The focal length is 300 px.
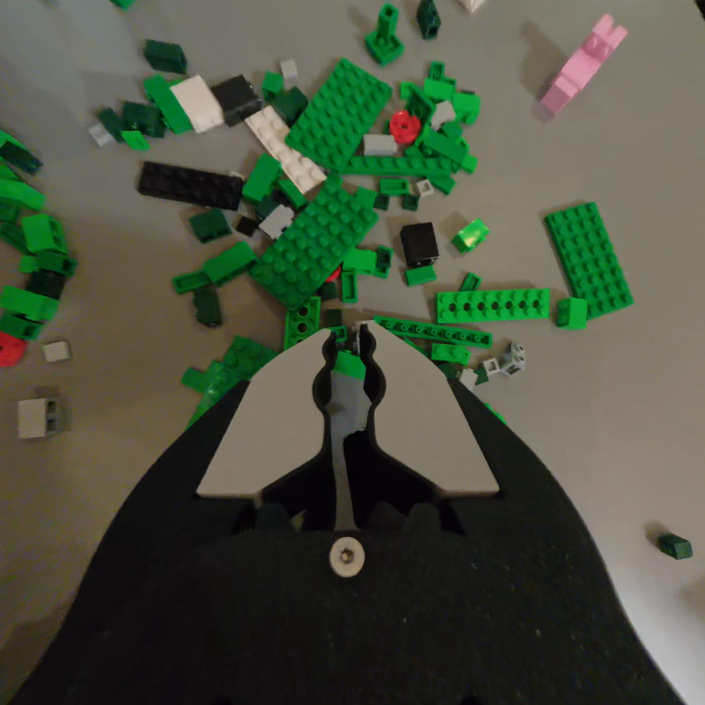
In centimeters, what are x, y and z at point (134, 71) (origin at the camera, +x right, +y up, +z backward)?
(-11.2, 14.4, -15.2)

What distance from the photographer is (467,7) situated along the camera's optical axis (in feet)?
0.582

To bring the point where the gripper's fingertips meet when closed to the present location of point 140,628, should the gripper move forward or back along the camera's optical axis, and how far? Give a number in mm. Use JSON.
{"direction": "back", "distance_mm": 102}

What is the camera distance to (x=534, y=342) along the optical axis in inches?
6.52

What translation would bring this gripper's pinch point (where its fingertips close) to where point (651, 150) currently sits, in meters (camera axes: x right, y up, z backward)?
(0.190, 0.118, -0.043)

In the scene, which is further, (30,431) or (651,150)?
(651,150)

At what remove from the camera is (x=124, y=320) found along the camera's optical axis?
140mm

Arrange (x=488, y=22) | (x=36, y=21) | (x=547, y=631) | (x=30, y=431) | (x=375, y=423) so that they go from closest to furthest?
(x=547, y=631) → (x=375, y=423) → (x=30, y=431) → (x=36, y=21) → (x=488, y=22)

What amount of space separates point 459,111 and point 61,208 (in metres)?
0.211

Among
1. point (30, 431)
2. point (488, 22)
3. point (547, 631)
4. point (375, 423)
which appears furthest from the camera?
point (488, 22)

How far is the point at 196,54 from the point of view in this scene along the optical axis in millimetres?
156

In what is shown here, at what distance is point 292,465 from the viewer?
69 mm

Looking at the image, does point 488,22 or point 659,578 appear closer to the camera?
point 659,578

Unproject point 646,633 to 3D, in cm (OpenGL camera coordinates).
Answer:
(15.6, -14.9, -15.7)

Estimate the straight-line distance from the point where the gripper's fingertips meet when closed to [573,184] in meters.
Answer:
0.166

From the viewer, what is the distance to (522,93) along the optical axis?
7.06 inches

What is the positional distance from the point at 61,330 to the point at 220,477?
0.432 feet

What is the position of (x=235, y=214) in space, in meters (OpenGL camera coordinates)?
(-0.060, 0.071, -0.152)

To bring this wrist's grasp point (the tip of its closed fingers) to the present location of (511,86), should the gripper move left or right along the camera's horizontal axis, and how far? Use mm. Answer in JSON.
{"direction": "right", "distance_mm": 97}

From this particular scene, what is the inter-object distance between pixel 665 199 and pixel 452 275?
0.152 m

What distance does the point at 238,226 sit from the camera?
0.486ft

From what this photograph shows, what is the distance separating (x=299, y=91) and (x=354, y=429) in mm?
176

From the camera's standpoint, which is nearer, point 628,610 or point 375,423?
point 375,423

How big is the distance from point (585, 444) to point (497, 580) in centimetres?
15.8

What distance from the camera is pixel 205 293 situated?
0.139 meters

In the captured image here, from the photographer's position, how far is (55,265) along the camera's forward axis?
0.432 feet

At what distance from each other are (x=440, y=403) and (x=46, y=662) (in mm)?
87
